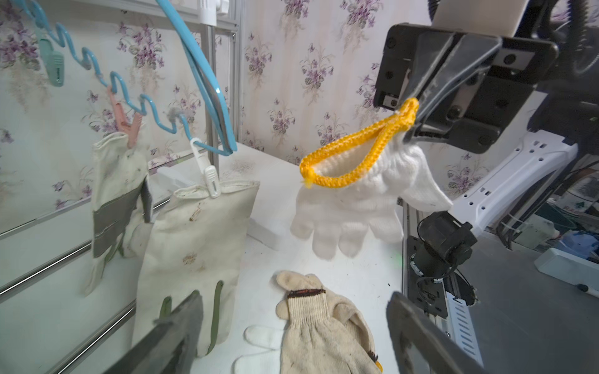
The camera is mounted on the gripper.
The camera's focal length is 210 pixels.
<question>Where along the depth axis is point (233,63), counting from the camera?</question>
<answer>80.1 cm</answer>
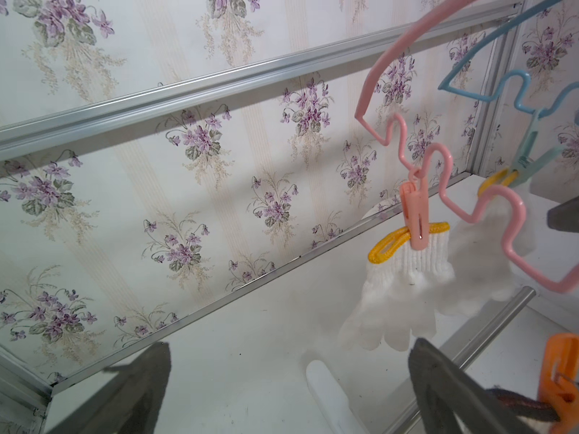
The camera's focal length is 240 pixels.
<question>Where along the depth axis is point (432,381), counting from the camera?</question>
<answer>8.1 cm</answer>
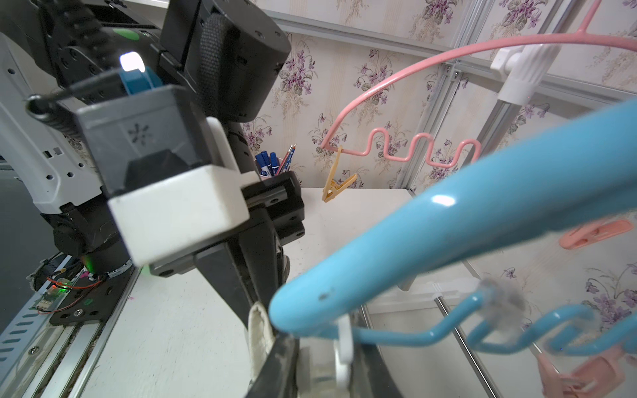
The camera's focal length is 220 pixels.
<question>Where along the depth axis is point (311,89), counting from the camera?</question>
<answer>61.2 cm</answer>
